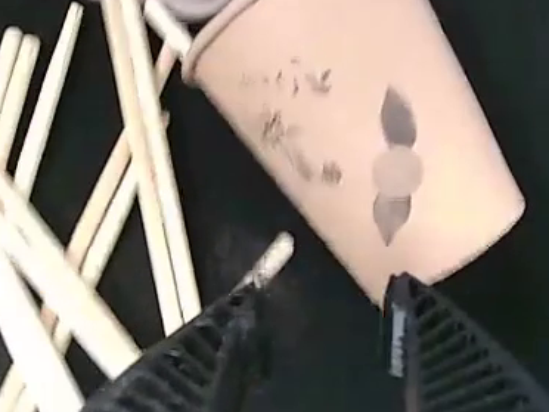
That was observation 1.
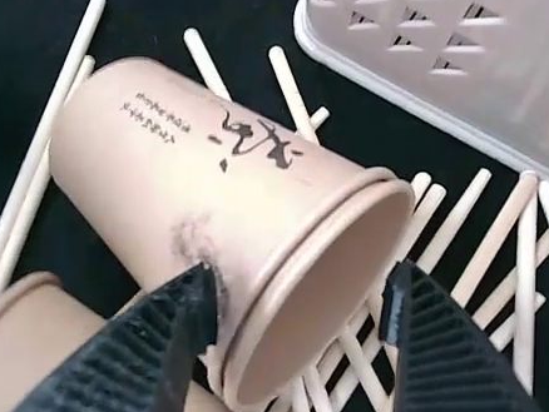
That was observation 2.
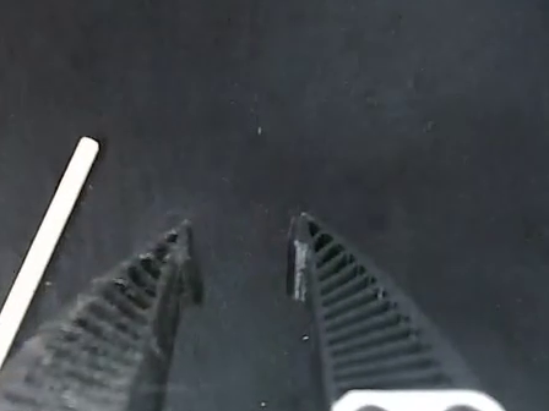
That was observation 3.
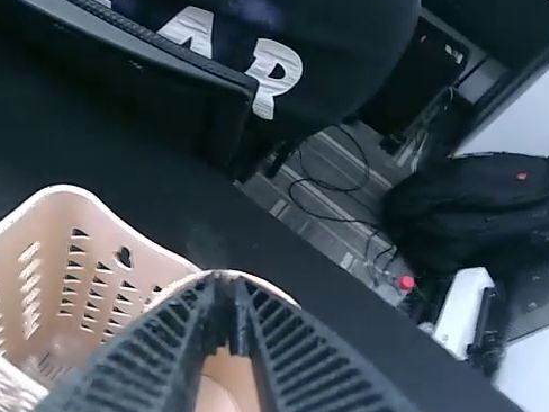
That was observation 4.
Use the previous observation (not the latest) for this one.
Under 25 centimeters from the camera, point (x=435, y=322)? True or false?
True.
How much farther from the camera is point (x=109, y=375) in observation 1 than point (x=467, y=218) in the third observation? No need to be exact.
4 centimeters.
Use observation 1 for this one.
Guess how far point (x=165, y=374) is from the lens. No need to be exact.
11 centimeters.
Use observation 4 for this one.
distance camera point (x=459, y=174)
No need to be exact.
84 centimeters.
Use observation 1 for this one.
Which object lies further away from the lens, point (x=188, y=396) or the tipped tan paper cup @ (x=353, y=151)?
The tipped tan paper cup @ (x=353, y=151).
